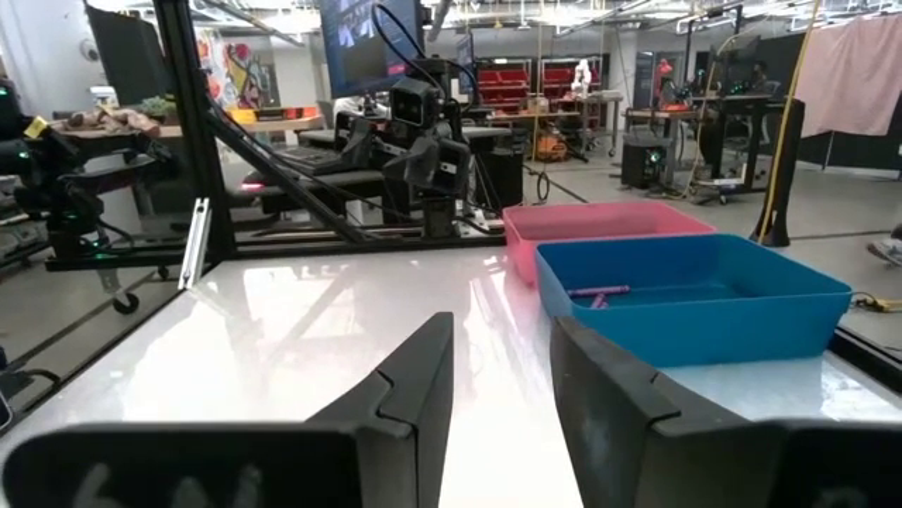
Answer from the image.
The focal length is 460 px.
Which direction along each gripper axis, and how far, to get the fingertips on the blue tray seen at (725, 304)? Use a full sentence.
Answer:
Move the gripper 0.25 m to the right, 0.14 m down and 0.30 m forward.
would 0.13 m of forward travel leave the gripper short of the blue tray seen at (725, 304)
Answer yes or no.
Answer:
yes
